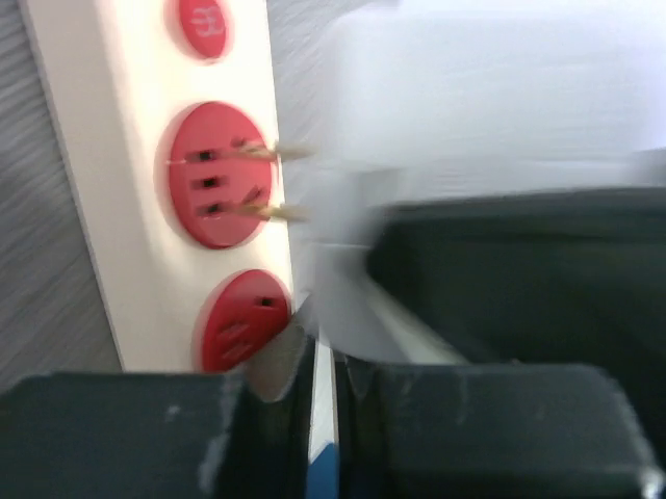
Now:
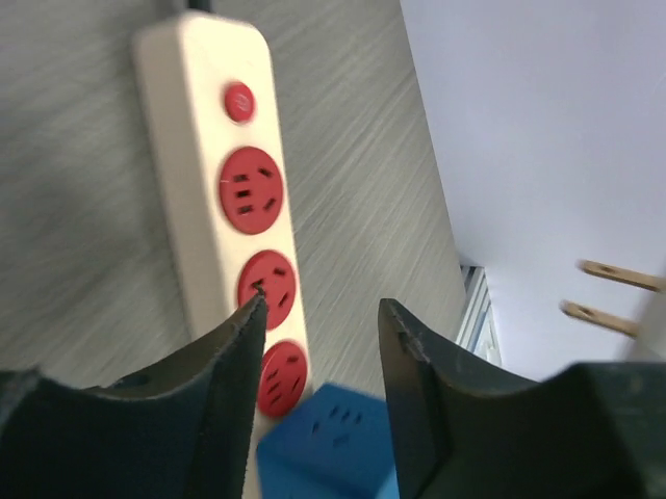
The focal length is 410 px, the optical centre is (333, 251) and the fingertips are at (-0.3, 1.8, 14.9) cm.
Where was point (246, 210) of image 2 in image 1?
[214, 210]
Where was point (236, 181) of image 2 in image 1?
[195, 162]
